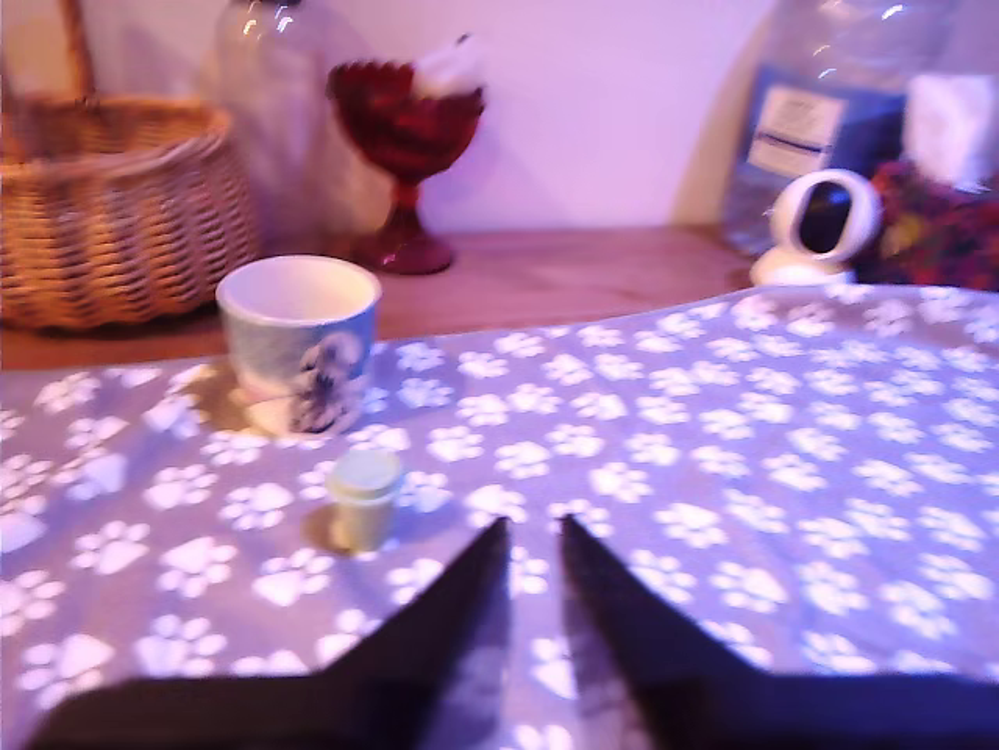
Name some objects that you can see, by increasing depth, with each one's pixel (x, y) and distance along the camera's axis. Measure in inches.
small yellow container: [364, 486]; 12.4 in
wicker basket: [116, 210]; 16.5 in
paw print cloth: [809, 477]; 16.7 in
red glass goblet: [411, 138]; 21.1 in
clear glass bottle: [270, 74]; 22.6 in
white security camera: [823, 219]; 23.2 in
large plastic water bottle: [834, 75]; 24.9 in

